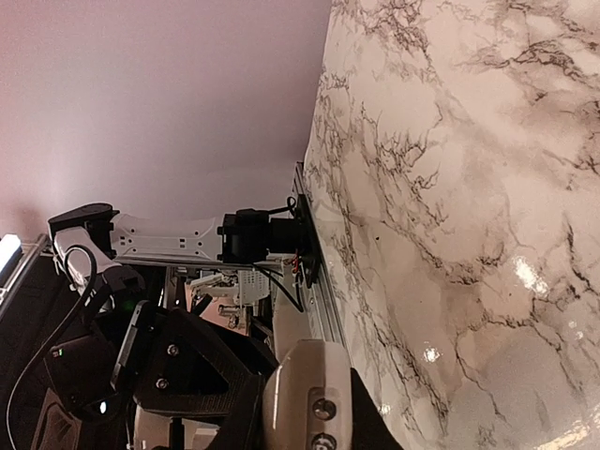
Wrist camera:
Input: Say the depth of point (142, 246).
A. 10.3 cm
B. 29.0 cm
C. 48.7 cm
D. 17.3 cm
Output: C
Input: Find the distance between point (222, 360) and the camera.
A. 14.5 cm
B. 20.6 cm
Output: A
Input: Depth of point (188, 209) from the viewer?
A. 36.2 cm
B. 76.7 cm
C. 17.1 cm
Output: B
Input: Guess how far point (311, 366) is from the lens.
A. 16.0 cm
B. 10.8 cm
C. 23.6 cm
D. 7.3 cm
Output: D
Input: Can you tell how far point (85, 214) is from the camera?
A. 44.6 cm
B. 17.8 cm
C. 28.2 cm
Output: A
Input: Measure how far point (222, 360) and point (188, 209) are from each other.
A. 66.7 cm
B. 43.6 cm
Output: A
